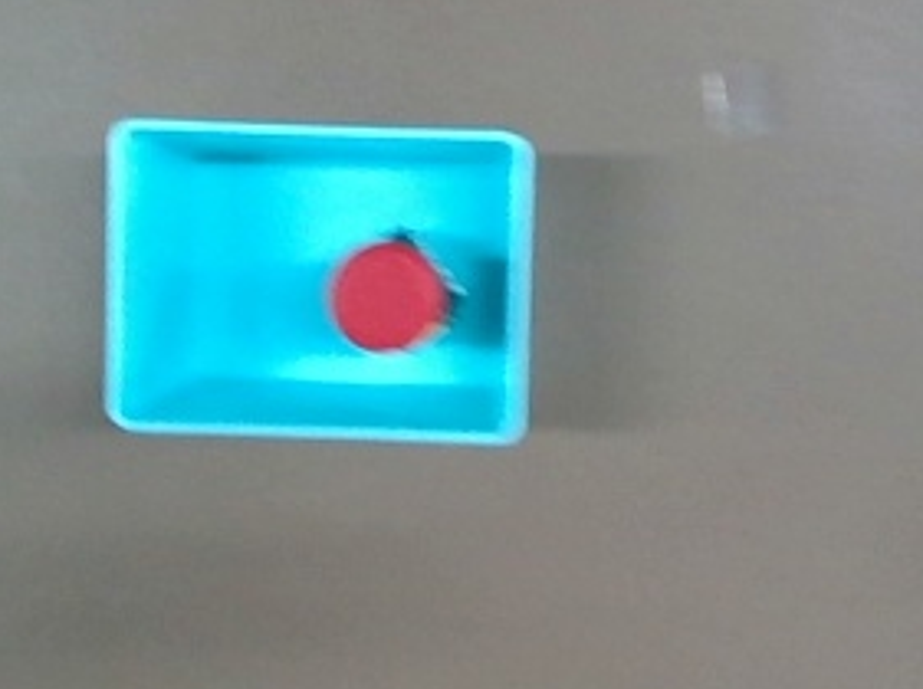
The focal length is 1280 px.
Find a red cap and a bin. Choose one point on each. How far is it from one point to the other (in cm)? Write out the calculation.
Red cap: at (385, 296), depth ≈ 43.5 cm
Bin: at (165, 372), depth ≈ 48.0 cm
Difference in the image plane ≈ 9.4 cm
Depth difference = 48.0 − 43.5 = 4.5 cm
Straight-line distance = √(difference in the image plane² + depth difference²) = √(9.4² + 4.5²) = 10.4 cm
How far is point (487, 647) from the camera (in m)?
0.52
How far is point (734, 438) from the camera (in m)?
0.52
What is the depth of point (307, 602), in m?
0.52
